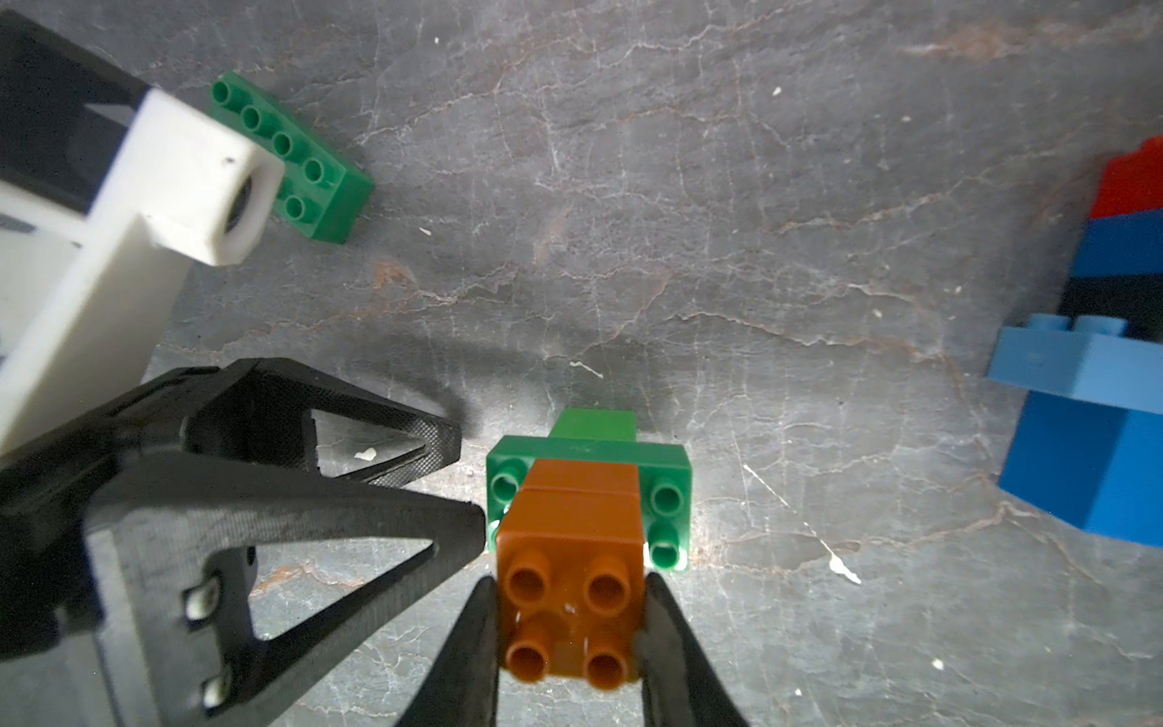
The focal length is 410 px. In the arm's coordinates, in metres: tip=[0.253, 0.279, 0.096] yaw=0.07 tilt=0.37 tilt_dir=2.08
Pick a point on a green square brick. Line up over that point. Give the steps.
Green square brick: at (664, 465)
Going straight down, the gripper lands at: (572, 594)
Offset right in the image ≈ 0.022 m
Offset up in the image ≈ 0.018 m
Image right, in the arm's axes = (cos(yaw), sin(yaw)) = (cos(0.07), sin(0.07)) = (0.998, 0.070)
Image up, in the arm's axes = (-sin(yaw), cos(yaw)) = (-0.070, 0.998)
Move = offset right × image right + offset up × image up = 0.022 × (0.998, 0.070) + 0.018 × (-0.070, 0.998) = (0.021, 0.020) m
New position = tip + move = (0.253, 0.279) + (0.021, 0.020) = (0.274, 0.299) m
Distance to move = √(0.021² + 0.020²) = 0.029 m
Already lined up (within 0.02 m)? 0.029 ≥ 0.02, so no
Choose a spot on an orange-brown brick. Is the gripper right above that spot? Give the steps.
Orange-brown brick: at (571, 538)
Going straight down, the gripper lands at: (572, 594)
Offset right in the image ≈ 0.001 m
Offset up in the image ≈ 0.017 m
Image right, in the arm's axes = (cos(yaw), sin(yaw)) = (cos(0.07), sin(0.07)) = (0.998, 0.070)
Image up, in the arm's axes = (-sin(yaw), cos(yaw)) = (-0.070, 0.998)
Move = offset right × image right + offset up × image up = 0.001 × (0.998, 0.070) + 0.017 × (-0.070, 0.998) = (0.000, 0.017) m
New position = tip + move = (0.253, 0.279) + (0.000, 0.017) = (0.253, 0.296) m
Distance to move = √(0.000² + 0.017²) = 0.017 m
Lined up (within 0.02 m)? 0.017 < 0.02, so yes
